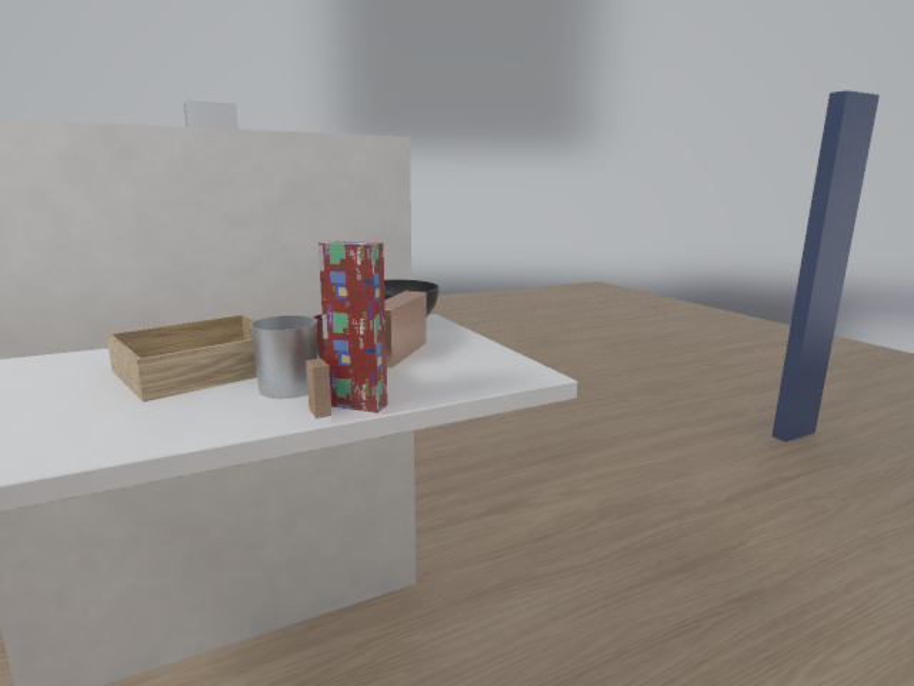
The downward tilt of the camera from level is 16 degrees.
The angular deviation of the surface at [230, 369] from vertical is 0 degrees.
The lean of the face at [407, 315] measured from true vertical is 0 degrees.
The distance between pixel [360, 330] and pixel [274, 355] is 0.138 m.
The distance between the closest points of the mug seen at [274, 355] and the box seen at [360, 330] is 0.044 m.
